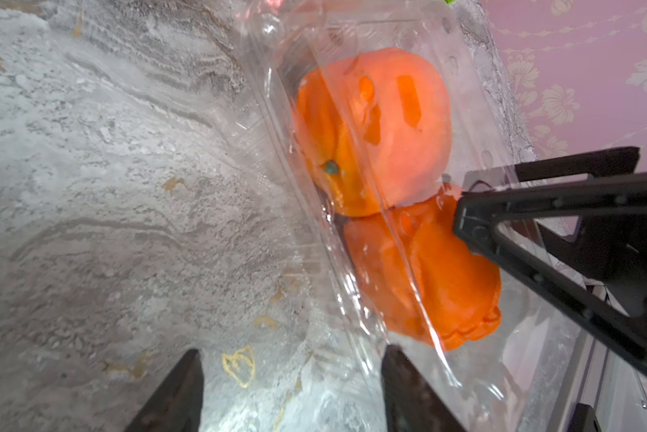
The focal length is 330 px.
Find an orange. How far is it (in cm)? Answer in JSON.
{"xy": [376, 96], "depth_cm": 13.8}
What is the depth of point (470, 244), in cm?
12.9
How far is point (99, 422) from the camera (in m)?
0.104
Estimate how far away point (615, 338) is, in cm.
10.3
